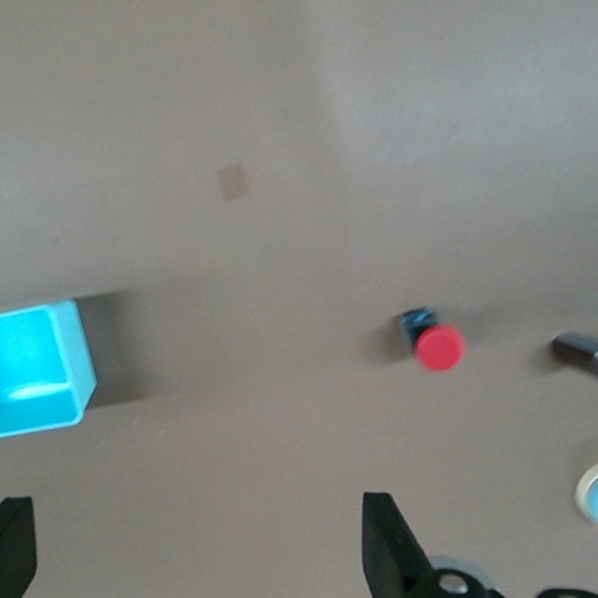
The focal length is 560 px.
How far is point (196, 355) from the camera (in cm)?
54.0
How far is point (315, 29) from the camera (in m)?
0.479
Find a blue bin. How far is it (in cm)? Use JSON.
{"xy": [7, 374], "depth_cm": 55.1}
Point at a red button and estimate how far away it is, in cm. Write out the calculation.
Position in the image: (439, 345)
Opposite edges: (415, 347), (464, 347)
Apparent size = 464 - 415 = 49 px
Actual size: about 3.9 cm
Distance from the camera = focal length * actual size / apparent size = 560 * 3.9 / 49 = 44.6 cm
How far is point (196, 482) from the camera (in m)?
0.566
